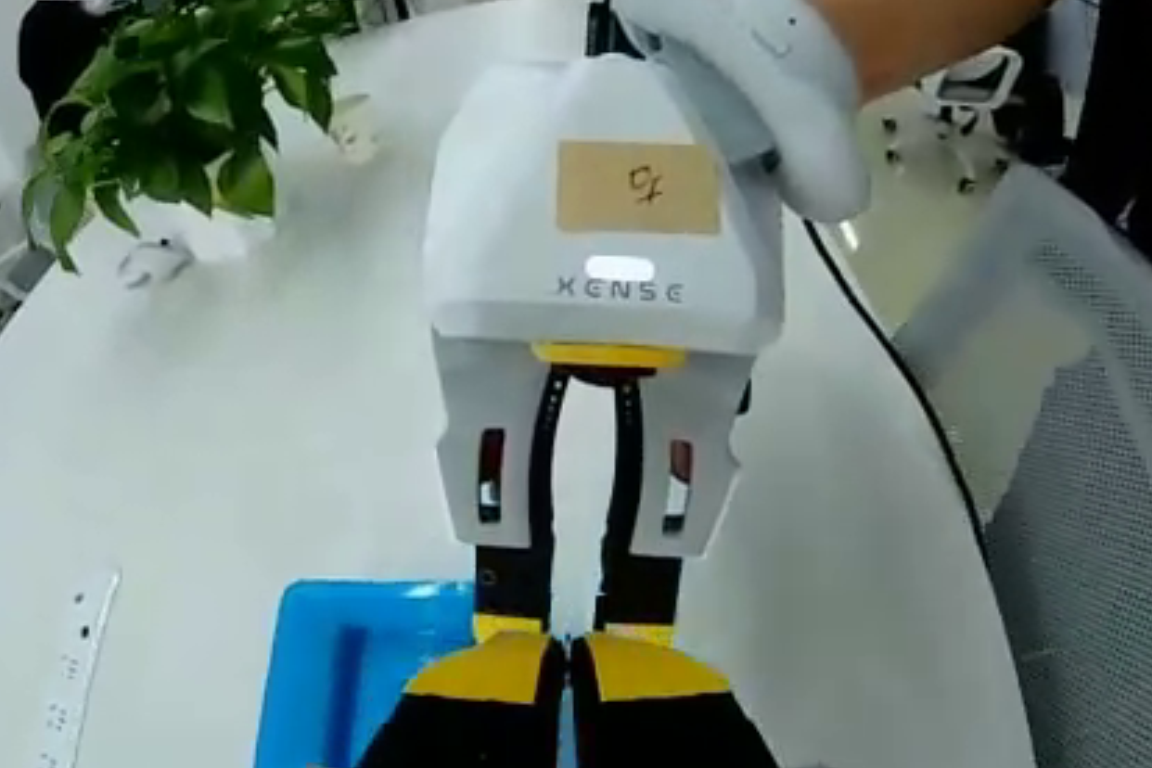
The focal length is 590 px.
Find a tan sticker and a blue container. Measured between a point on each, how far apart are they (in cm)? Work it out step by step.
Tan sticker: pixel (616, 185), depth ≈ 8.9 cm
Blue container: pixel (349, 638), depth ≈ 28.3 cm
Offset across the image ≈ 21.6 cm
Depth offset = 28.3 - 8.9 = 19.4 cm
Total distance = √(offset across the image² + depth offset²) = √(21.6² + 19.4²) = 29.0 cm
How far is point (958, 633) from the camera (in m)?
0.235
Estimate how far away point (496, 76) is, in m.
0.102
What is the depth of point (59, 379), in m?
0.508
